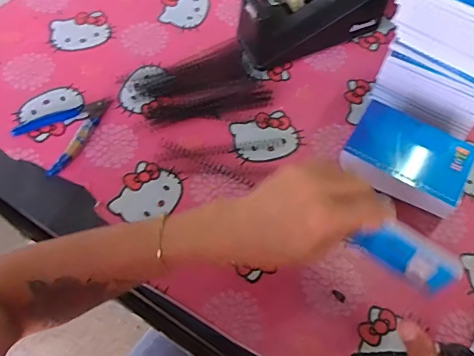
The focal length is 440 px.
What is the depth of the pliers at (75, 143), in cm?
54.5
